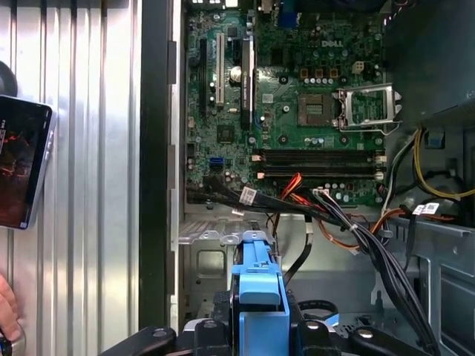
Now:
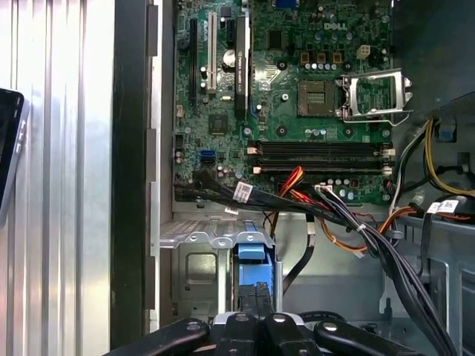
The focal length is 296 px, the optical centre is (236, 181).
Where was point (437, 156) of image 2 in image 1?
[426, 161]
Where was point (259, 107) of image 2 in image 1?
[262, 118]
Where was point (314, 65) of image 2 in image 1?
[312, 80]
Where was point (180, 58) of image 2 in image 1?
[191, 74]
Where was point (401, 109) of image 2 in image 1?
[392, 120]
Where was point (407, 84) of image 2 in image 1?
[397, 98]
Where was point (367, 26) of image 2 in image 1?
[362, 43]
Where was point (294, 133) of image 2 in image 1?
[294, 141]
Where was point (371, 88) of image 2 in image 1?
[365, 100]
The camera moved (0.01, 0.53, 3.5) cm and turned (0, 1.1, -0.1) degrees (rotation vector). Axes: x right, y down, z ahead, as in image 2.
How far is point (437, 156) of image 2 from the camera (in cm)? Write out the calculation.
Match in image 1: (426, 161)
Lens distortion: small
With the camera's turn undone = (426, 161) rotated by (0, -1.1, 0.1) degrees = (418, 162)
Shift in x = 418 - 437 = -19 px
Pixels from centre = 418 - 236 = 182 px
Depth = (focal length * move right - pixels from centre * move ahead) / shift = (296 * 0.01 - 182 * 3.5) / (-19) = (2.96 - 637) / (-19) = -634.04 / (-19) = 33.4 cm
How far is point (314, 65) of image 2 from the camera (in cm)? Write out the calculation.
Match in image 1: (312, 80)
Lens distortion: small
With the camera's turn undone = (312, 80) rotated by (0, -1.1, 0.1) degrees = (306, 81)
Shift in y = 81 - 65 = 16 px
Pixels from centre = 81 - 181 = -100 px
Depth = (focal length * move down - pixels from centre * move ahead) / shift = (296 * 0.53 - (-100) * 3.5) / 16 = (156.88 - (-350)) / 16 = 506.88 / 16 = 31.7 cm
